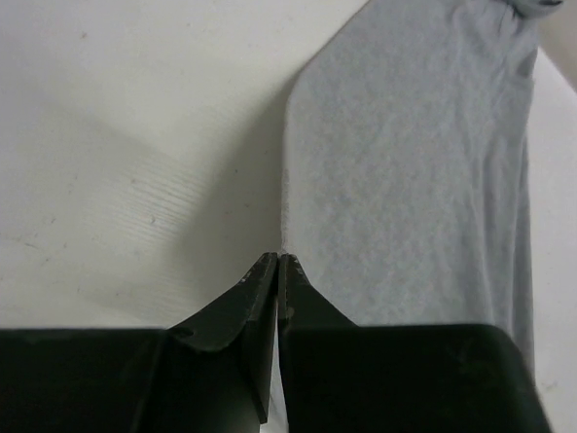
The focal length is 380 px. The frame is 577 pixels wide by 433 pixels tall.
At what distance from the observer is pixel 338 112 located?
0.311 meters

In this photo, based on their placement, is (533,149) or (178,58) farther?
(533,149)

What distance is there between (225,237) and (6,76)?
0.146 metres

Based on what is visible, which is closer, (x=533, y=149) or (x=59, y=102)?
(x=59, y=102)

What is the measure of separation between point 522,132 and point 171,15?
445mm

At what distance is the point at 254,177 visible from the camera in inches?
10.51

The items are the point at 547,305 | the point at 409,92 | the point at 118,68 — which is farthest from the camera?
the point at 547,305

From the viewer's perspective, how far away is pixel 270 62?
0.284m

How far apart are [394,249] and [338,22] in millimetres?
203

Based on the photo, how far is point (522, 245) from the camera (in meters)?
0.460

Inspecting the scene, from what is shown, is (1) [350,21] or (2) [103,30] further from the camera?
(1) [350,21]

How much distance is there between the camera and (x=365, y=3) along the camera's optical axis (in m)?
0.351

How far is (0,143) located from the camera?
0.189 metres

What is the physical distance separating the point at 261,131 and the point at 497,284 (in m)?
0.321

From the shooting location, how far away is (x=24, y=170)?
0.194 m

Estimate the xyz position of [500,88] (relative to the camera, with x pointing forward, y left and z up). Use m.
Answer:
(0.468, -0.264, 0.160)

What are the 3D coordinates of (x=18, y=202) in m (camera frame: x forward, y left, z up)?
(0.191, 0.137, 0.007)

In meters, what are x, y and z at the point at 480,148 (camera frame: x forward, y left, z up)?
(0.429, -0.218, 0.077)

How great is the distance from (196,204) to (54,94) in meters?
0.097

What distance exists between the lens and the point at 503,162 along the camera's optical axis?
0.451 m

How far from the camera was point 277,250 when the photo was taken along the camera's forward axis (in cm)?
27.1

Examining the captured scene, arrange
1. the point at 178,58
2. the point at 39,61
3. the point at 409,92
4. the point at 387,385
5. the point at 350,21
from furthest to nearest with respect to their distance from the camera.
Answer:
the point at 409,92 > the point at 350,21 > the point at 178,58 > the point at 39,61 > the point at 387,385

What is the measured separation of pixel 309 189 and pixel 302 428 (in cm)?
26.1
